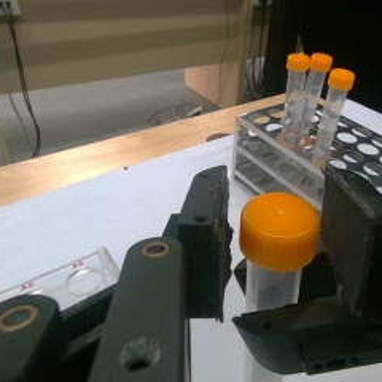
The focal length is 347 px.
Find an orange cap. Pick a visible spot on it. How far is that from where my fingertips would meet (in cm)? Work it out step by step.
Where the fingertips would meet: at (270, 196), depth ≈ 11.2 cm
Orange cap: at (280, 231), depth ≈ 8.9 cm
Forward = object depth - fingertip depth = 8.9 - 11.2 = -2.3 cm
Right of the fingertips ≈ 0.1 cm
Down from the fingertips ≈ 0.9 cm
Straight-line distance = √(forward² + right² + down²) = √((-2.3)² + 0.1² + 0.9²) = 2.5 cm
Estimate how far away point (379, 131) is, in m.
0.504
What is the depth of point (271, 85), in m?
1.512
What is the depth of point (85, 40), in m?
1.332
